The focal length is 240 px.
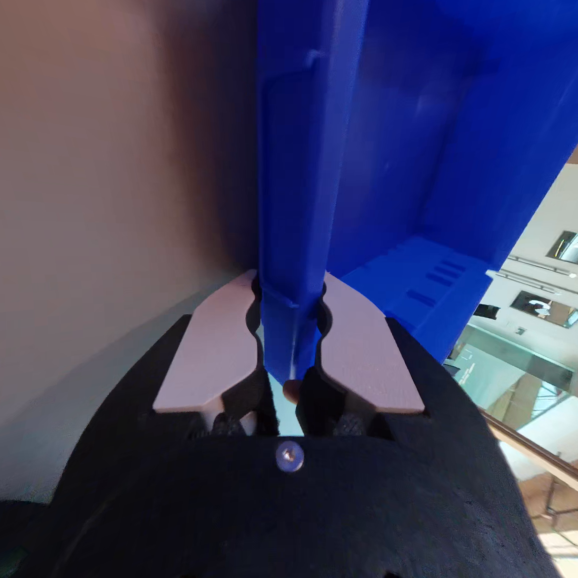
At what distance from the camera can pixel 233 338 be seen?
0.273 feet

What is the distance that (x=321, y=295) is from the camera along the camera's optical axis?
10.9 cm

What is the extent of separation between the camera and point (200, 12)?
0.08m

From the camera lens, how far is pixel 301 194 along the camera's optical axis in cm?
8.2

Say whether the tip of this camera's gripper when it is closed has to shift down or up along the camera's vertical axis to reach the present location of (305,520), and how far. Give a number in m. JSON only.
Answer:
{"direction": "down", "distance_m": 0.048}

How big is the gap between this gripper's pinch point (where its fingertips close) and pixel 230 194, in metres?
0.05

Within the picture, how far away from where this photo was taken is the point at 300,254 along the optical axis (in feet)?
0.30

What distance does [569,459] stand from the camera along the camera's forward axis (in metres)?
4.35

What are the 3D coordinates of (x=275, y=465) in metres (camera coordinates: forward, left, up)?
(0.049, 0.003, -0.036)

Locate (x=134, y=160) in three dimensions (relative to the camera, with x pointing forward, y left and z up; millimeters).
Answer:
(82, 52, 43)

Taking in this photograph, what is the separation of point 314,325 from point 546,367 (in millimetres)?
6246

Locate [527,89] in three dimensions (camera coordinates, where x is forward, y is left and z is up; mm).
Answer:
(214, -210, 176)

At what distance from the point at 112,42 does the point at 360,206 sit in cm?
16.7

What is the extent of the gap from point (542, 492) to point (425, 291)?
25.362ft

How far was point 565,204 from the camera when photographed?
321.1cm

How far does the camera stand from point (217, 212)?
0.366 feet

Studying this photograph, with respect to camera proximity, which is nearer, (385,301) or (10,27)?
(10,27)

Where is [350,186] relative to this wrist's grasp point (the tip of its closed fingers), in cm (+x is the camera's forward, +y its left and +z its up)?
(3.0, -4.6, 6.5)

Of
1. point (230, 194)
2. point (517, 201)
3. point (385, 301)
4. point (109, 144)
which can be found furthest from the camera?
point (517, 201)

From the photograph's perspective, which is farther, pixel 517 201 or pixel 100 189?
pixel 517 201

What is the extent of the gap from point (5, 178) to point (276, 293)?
8.9 cm

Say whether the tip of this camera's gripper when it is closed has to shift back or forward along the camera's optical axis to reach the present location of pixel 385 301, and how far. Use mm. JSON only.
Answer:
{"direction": "forward", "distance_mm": 55}

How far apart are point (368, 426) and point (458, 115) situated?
325mm

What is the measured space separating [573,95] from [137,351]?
14.39 inches

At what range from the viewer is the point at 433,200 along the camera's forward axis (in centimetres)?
29.7

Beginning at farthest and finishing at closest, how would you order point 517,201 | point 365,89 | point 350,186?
point 517,201 → point 350,186 → point 365,89
